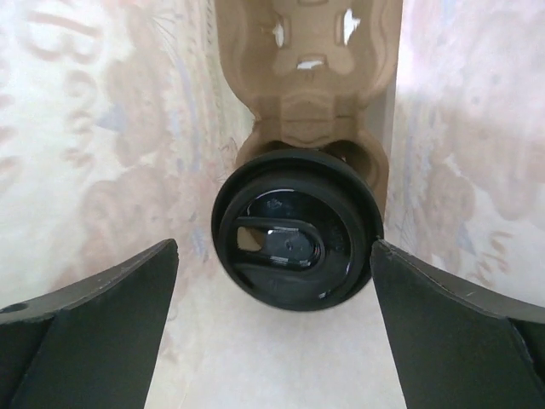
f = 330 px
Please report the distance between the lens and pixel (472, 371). Roughly 7 centimetres from the viewpoint.
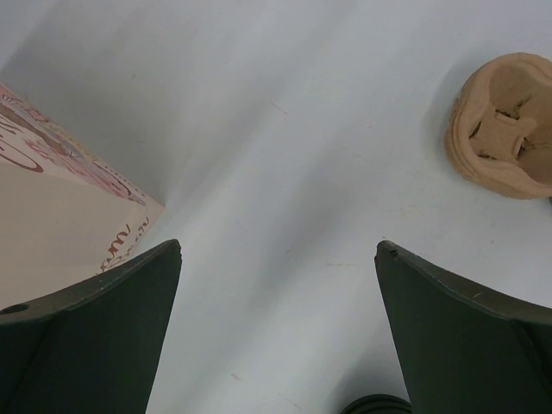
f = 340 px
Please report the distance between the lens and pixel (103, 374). Roughly 9 centimetres from the viewpoint.
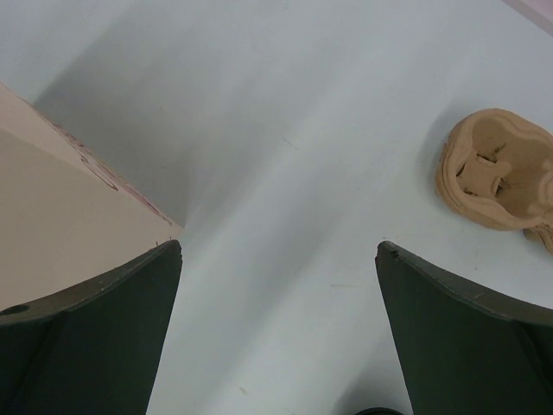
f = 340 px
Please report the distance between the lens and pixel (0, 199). Roughly 12 centimetres from the viewpoint.
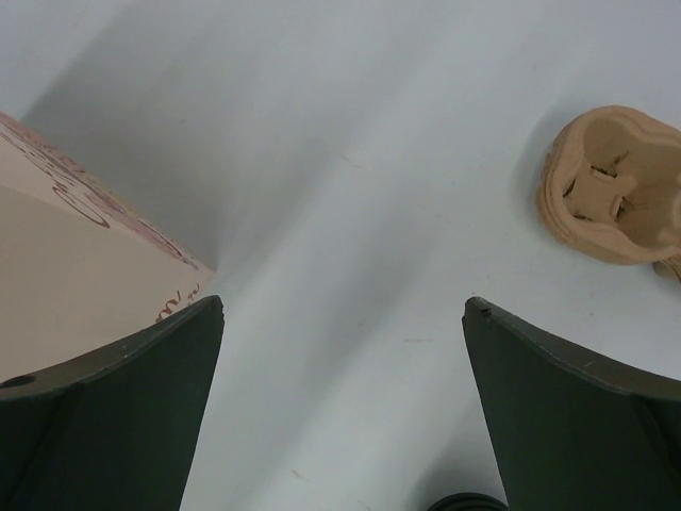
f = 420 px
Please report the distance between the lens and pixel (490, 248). Roughly 34 centimetres from the viewpoint.
